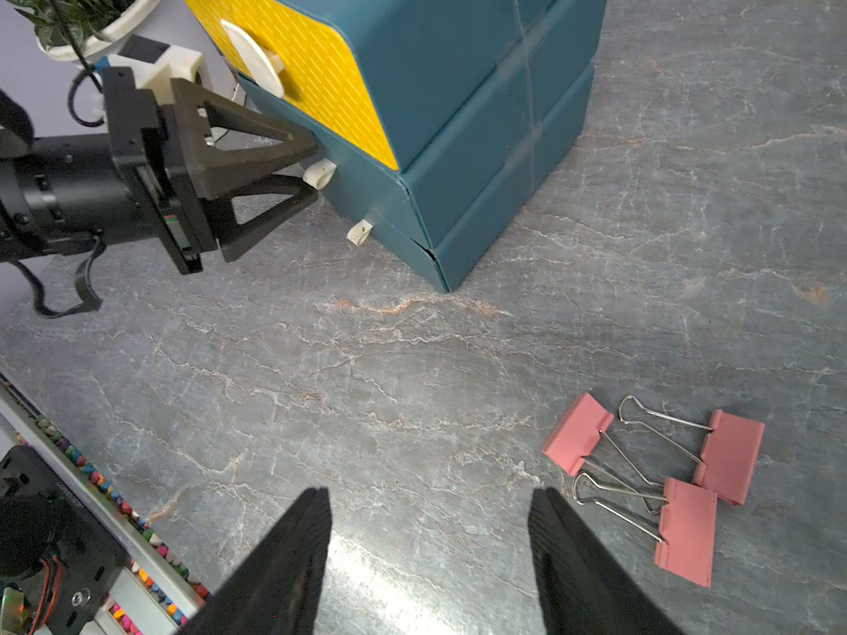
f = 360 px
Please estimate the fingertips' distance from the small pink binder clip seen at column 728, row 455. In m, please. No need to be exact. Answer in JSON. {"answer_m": 0.24}
